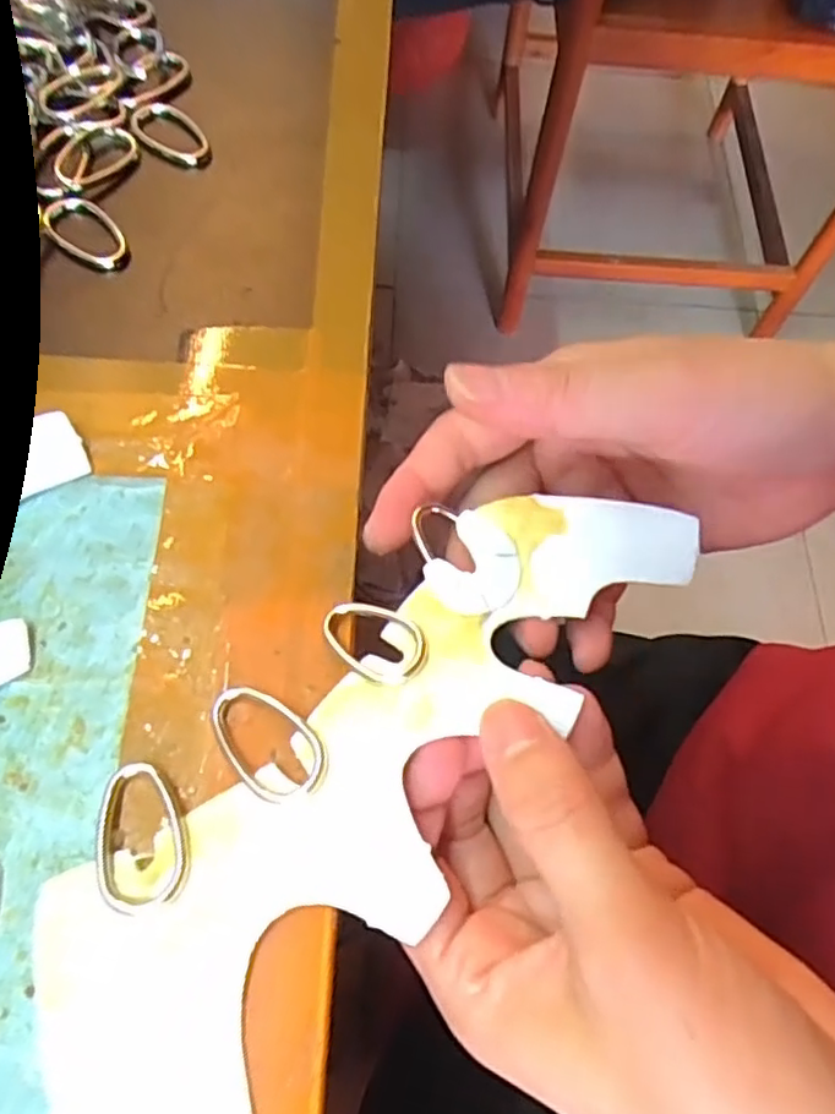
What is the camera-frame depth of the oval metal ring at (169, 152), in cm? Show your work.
Edges: (132, 112), (211, 160)
Real span across the view ≈ 3.3 cm
Span in the image = √((211 − 132)² + (160 − 112)²) = 92 px
Focal length ≈ 760 px
Depth = focal length × real span ÷ span in the image = 760 × 3.3 ÷ 92 = 27.3 cm
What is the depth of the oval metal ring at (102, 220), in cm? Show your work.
Edges: (48, 204), (126, 265)
Real span across the view ≈ 3.3 cm
Span in the image = √((126 − 48)² + (265 − 204)²) = 99 px
Depth = focal length × real span ÷ span in the image = 760 × 3.3 ÷ 99 = 25.3 cm
